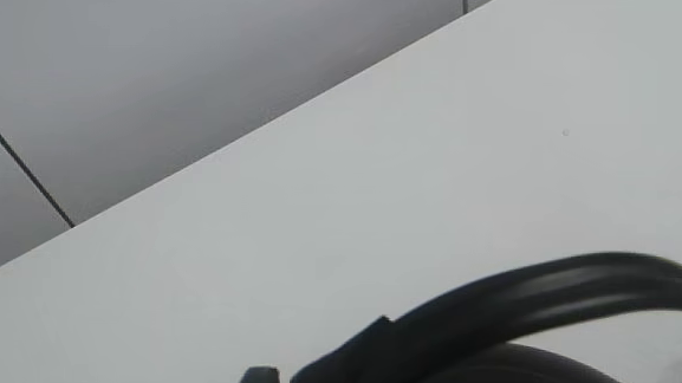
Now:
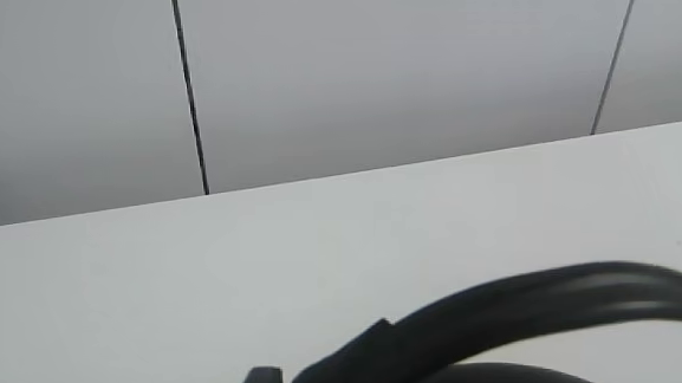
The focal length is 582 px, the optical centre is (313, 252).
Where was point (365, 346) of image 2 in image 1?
on the gripper
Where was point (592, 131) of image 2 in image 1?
[465, 9]
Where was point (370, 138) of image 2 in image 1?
[225, 105]
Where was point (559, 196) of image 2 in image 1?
[437, 114]
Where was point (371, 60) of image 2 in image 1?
[187, 22]
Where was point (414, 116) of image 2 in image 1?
[263, 64]
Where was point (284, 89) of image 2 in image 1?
[101, 89]
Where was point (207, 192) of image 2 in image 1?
[71, 224]
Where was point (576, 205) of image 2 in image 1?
[455, 119]
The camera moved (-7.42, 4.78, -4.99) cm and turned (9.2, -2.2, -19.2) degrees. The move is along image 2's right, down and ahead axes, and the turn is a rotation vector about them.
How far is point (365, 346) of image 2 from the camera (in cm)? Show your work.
Match in image 1: it moves with the camera, so can't triangulate
Depth: about 9.7 cm
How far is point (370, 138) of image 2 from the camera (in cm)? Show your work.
Match in image 1: (225, 105)
Lens distortion: small
Corrected for the turn = (225, 105) rotated by (-9.2, 2.2, 19.2) degrees = (286, 184)
Disparity in x = 286 - 370 = -84 px
Pixels from centre = 286 - 313 = -27 px
Depth = (focal length * move right - pixels from centre * move ahead) / disparity = (582 * (-7.42) - (-27) * (-4.99)) / (-84) = (-4318.44 - 134.73) / (-84) = -4453.17 / (-84) = 53.0 cm
